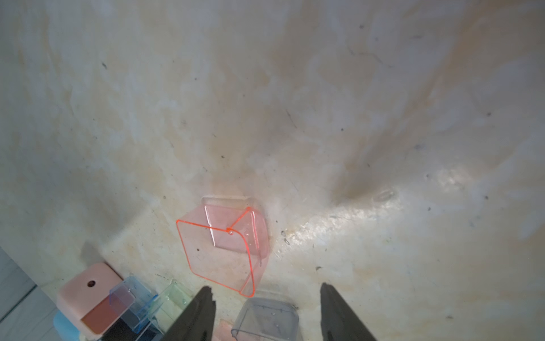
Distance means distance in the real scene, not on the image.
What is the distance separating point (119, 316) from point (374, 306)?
1.047 feet

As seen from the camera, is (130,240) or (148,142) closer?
(148,142)

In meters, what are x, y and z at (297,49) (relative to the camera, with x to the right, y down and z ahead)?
(0.015, -0.061, 0.094)

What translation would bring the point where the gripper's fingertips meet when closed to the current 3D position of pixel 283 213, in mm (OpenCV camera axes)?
(10, -29, 41)

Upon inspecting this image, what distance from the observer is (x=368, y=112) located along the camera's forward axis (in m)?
0.094

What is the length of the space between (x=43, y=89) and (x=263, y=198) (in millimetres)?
229

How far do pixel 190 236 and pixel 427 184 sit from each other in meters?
0.185

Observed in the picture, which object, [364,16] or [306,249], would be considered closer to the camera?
[364,16]

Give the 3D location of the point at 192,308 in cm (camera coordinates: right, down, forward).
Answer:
(-3.0, 4.7, 7.6)

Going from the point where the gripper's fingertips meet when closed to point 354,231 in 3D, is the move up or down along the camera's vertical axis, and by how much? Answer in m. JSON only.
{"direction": "up", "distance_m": 0.021}

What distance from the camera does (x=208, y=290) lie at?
0.290 feet

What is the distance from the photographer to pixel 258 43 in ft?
0.326

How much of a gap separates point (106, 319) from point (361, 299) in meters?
0.317

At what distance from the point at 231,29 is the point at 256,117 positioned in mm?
43

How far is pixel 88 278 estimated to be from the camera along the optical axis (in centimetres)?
25.6

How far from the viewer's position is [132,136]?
16.0cm

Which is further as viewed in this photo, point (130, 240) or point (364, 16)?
point (130, 240)

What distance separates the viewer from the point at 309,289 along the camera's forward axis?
0.156 m

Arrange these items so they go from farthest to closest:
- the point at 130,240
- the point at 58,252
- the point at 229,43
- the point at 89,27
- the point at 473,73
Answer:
the point at 58,252 > the point at 130,240 > the point at 89,27 > the point at 229,43 > the point at 473,73

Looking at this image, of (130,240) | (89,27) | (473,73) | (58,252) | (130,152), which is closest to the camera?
(473,73)

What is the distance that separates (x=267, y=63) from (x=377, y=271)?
0.139 metres

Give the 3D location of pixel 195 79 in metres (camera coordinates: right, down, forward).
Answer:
(-0.046, -0.060, 0.120)

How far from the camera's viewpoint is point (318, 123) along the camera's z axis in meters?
0.104

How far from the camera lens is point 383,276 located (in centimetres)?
12.7

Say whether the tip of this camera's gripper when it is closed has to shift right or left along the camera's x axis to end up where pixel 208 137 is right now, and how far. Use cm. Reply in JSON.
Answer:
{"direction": "left", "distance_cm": 4.3}

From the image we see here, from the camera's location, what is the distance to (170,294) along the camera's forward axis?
0.809 feet

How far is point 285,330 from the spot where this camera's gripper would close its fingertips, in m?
0.092
